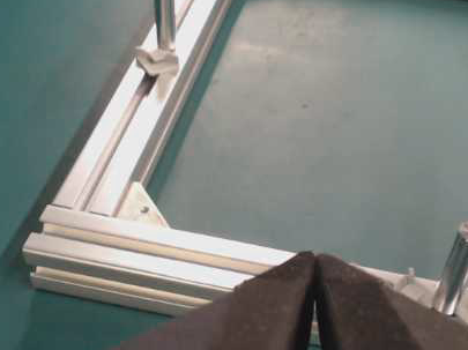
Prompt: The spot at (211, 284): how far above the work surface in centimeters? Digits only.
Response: 2.4

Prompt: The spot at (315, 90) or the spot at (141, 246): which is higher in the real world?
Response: spot at (141, 246)

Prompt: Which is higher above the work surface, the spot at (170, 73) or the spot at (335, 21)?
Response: spot at (170, 73)

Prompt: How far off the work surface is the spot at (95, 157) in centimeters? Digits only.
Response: 2.6

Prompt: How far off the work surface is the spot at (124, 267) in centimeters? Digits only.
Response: 2.5

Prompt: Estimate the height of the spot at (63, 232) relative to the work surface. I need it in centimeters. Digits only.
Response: 2.3

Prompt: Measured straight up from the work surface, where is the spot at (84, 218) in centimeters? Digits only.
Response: 2.7

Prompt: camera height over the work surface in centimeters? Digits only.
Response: 29.3

